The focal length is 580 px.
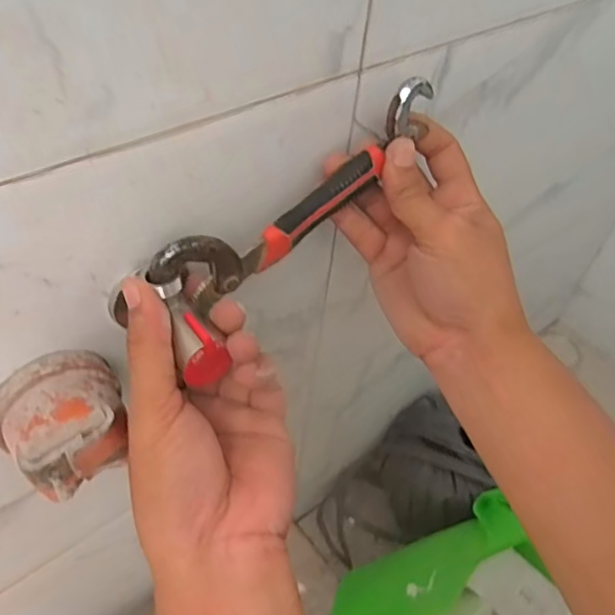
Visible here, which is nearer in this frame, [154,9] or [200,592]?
[154,9]

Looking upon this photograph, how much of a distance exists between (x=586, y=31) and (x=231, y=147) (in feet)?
1.099

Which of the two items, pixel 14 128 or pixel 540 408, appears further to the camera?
pixel 540 408

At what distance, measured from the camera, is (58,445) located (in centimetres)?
26.7

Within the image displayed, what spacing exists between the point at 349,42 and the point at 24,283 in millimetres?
196

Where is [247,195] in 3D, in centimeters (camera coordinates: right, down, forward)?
(-3.2, -6.0, 31.0)

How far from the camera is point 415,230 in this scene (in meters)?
0.319

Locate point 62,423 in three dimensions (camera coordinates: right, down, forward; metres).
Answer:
(-0.115, 0.054, 0.271)

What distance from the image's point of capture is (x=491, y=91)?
414 mm

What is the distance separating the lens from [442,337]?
0.322 metres

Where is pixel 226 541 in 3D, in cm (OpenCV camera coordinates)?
(-3.5, 10.2, 25.2)

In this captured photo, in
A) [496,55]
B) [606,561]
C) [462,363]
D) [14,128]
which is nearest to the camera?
[14,128]

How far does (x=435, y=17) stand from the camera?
327 mm

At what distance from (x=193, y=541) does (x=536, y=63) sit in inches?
15.87

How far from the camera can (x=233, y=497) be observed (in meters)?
0.262

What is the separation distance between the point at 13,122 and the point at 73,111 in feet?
0.073

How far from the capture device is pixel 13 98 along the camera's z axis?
0.206m

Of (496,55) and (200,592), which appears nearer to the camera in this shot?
(200,592)

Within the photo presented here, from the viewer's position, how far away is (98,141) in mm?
236

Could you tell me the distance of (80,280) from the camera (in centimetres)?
27.4

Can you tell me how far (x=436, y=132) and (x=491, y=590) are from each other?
1.526ft

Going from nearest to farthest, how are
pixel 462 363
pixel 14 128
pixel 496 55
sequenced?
pixel 14 128 < pixel 462 363 < pixel 496 55

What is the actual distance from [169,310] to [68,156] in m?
0.084
